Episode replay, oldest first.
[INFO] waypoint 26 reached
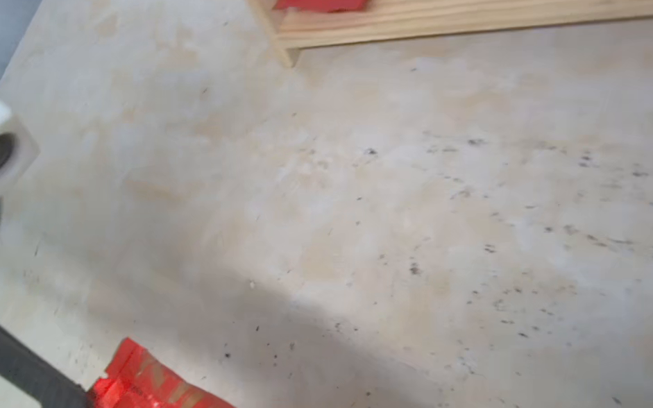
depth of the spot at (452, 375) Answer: ~19.4 centimeters
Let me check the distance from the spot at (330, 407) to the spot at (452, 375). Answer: ~5.6 centimeters
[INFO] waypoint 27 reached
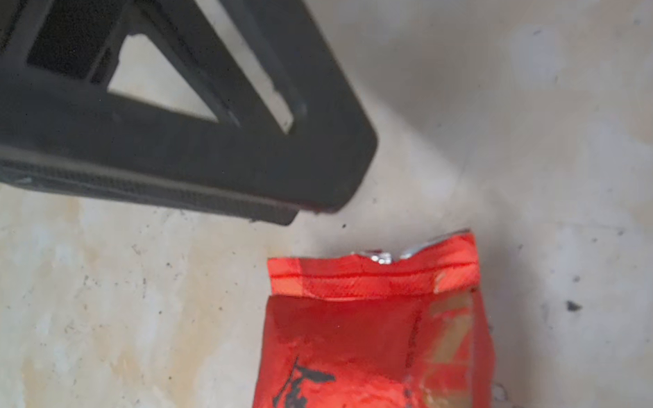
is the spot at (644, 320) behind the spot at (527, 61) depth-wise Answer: no
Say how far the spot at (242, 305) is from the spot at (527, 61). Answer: ~10.0 centimeters
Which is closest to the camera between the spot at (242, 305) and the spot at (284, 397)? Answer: the spot at (284, 397)
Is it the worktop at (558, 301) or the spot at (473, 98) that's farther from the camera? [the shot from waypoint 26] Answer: the spot at (473, 98)
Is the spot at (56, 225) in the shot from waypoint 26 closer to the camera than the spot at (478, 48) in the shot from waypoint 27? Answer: no
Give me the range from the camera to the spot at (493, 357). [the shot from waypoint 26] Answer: ~19.2 centimeters
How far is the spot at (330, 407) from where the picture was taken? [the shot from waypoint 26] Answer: ~20.5 centimeters
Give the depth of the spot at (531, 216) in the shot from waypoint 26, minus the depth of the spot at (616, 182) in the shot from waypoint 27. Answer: 10.1 centimeters
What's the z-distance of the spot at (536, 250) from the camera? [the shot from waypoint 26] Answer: ~20.8 centimeters
